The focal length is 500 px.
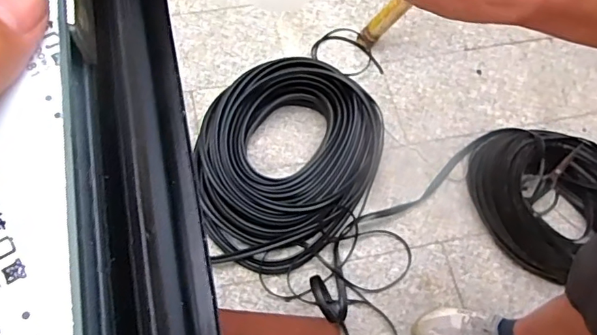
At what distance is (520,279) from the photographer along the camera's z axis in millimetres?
1341

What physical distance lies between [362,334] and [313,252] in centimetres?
23.6

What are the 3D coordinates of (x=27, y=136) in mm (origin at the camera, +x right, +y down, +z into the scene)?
(-71, -8, 130)

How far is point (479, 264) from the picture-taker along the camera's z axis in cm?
135.0

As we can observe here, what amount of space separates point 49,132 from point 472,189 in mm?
1421

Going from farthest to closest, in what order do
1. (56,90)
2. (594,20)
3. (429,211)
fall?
(429,211) → (594,20) → (56,90)

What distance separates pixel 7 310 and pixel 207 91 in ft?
4.683

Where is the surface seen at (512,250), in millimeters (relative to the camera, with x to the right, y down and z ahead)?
(578, 224, 1351)

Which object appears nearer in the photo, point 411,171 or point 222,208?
point 222,208

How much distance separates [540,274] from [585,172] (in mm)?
305

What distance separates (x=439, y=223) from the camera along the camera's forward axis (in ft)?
4.590

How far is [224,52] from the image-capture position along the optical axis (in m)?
1.595

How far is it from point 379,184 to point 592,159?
576mm

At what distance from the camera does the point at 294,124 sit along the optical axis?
1.488 metres

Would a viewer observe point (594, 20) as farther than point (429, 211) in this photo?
No

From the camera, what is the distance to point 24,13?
5.18 inches

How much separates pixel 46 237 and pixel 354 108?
1.307 metres

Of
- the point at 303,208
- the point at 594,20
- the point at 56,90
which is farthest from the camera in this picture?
the point at 303,208

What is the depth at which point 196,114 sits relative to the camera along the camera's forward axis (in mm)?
1469

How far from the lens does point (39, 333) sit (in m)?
0.112

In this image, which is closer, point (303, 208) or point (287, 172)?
point (303, 208)

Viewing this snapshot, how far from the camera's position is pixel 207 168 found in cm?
129.1

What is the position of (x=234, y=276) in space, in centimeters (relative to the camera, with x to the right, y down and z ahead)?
(-16.5, 28.1, 128.3)
